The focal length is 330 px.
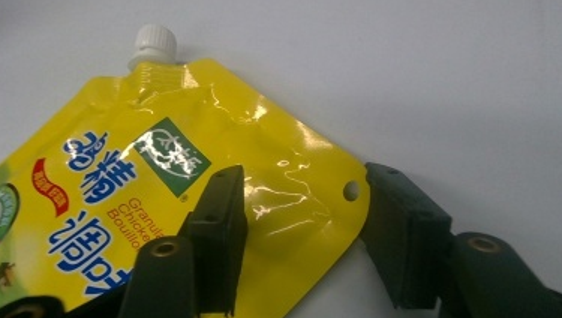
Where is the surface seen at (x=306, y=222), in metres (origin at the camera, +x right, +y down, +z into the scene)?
(0.007, 0.017, 0.088)

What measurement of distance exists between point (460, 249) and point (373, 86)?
8.8 centimetres

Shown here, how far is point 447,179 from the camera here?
111 millimetres

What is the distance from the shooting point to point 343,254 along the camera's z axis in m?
0.089

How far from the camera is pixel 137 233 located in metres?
0.098

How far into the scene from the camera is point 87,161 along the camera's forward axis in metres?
0.132

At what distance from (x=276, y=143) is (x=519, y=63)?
0.099m

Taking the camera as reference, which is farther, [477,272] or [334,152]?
[334,152]

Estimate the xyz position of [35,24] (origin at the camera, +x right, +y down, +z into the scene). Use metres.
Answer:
(-0.199, -0.108, 0.261)

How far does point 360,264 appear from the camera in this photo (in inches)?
3.68

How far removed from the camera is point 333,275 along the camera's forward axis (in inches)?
3.77

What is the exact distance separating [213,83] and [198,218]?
71 mm

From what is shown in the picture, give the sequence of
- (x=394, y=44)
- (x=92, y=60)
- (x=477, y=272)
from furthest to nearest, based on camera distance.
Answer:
(x=92, y=60) > (x=394, y=44) > (x=477, y=272)

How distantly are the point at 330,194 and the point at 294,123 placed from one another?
0.086 feet

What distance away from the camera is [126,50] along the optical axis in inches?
8.02

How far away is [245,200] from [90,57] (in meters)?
0.182

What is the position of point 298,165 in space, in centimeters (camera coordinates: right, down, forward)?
(0.5, 0.2, 9.6)

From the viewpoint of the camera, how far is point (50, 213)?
12.4cm

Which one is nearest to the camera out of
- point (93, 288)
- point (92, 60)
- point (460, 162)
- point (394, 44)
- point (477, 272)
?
point (477, 272)

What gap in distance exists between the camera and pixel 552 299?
52mm

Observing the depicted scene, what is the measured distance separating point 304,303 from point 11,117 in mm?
225

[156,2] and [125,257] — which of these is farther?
[156,2]

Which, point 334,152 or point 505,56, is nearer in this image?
point 334,152
